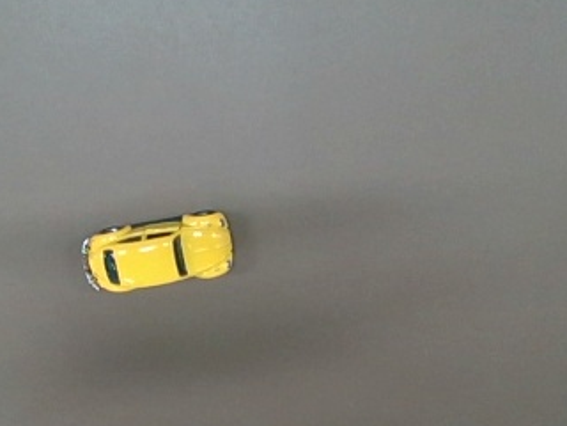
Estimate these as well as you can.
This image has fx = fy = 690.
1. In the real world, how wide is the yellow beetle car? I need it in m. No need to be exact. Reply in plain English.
I'd estimate 0.05 metres.
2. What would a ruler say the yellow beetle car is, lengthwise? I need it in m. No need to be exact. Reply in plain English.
I make the yellow beetle car about 0.11 metres.
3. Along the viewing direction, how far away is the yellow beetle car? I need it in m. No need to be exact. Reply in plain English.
The depth is 0.48 metres.
